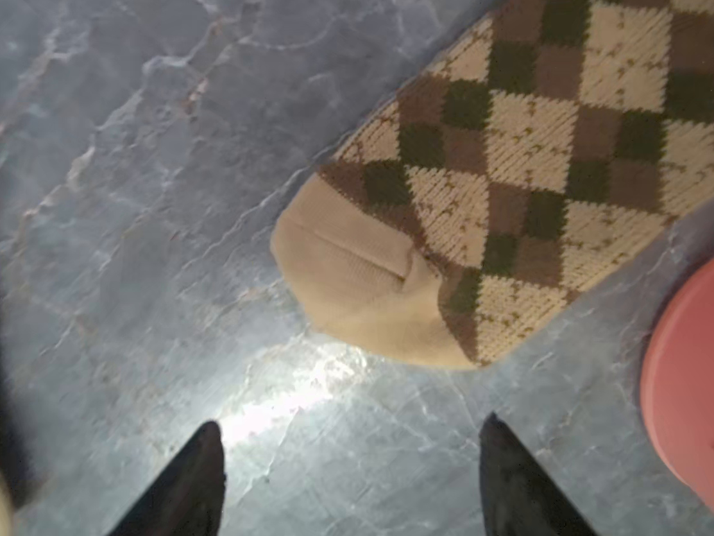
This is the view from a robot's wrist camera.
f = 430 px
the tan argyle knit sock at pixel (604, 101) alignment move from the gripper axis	7 cm right, 6 cm up.
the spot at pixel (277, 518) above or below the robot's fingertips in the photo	Below.
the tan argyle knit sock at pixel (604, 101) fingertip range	10 cm.
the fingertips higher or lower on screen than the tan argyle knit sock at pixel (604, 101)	Lower.
